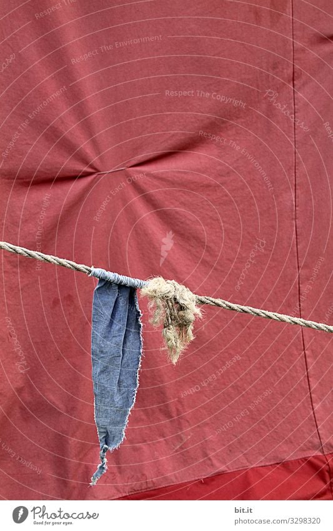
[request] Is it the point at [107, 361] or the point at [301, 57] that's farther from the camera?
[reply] point at [301, 57]
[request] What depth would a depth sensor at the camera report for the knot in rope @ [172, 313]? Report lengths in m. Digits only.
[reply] 1.26
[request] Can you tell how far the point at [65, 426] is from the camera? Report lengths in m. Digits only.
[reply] 1.67
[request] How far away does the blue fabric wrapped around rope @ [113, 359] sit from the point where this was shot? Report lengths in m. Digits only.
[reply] 1.32
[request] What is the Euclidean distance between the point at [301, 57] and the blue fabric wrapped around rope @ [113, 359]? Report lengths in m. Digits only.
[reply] 0.78
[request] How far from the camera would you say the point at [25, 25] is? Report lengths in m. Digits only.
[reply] 1.56
